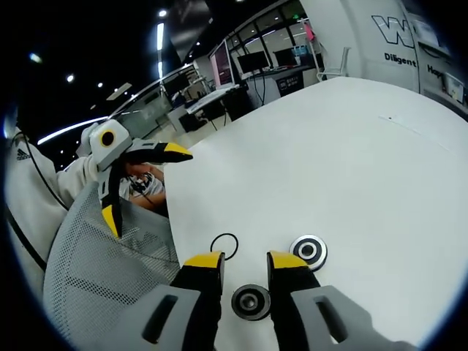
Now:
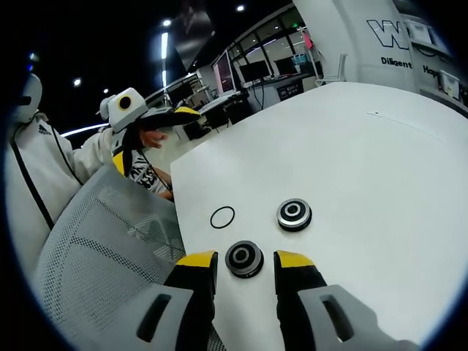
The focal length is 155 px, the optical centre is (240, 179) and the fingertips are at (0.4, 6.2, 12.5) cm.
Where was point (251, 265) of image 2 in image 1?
[260, 313]
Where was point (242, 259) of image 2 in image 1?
[250, 307]
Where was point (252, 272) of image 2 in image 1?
[260, 317]
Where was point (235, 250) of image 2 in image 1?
[242, 296]
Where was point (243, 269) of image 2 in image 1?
[251, 316]
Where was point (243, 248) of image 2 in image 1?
[250, 294]
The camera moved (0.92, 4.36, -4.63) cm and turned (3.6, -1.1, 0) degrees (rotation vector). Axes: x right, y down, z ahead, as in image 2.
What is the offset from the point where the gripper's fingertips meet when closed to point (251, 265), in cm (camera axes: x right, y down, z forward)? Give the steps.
Same point in image 1: (260, 313)
Lens distortion: too large to triangulate
Depth ≈ 14.3 cm
Right of the camera ≈ 1.2 cm
Down from the camera ≈ 9.0 cm
Offset = (right, down, depth) - fingertips = (1.2, 9.0, 14.3) - (0.4, 6.2, 12.5) = (0.8, 2.8, 1.8) cm
Between the fingers? no
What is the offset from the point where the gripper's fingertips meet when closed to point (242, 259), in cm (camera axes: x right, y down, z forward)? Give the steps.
Same point in image 1: (250, 307)
Lens distortion: too large to triangulate
Depth ≈ 15.1 cm
Right of the camera ≈ 0.2 cm
Down from the camera ≈ 8.6 cm
Offset = (right, down, depth) - fingertips = (0.2, 8.6, 15.1) - (0.4, 6.2, 12.5) = (-0.2, 2.4, 2.6) cm
Between the fingers? no
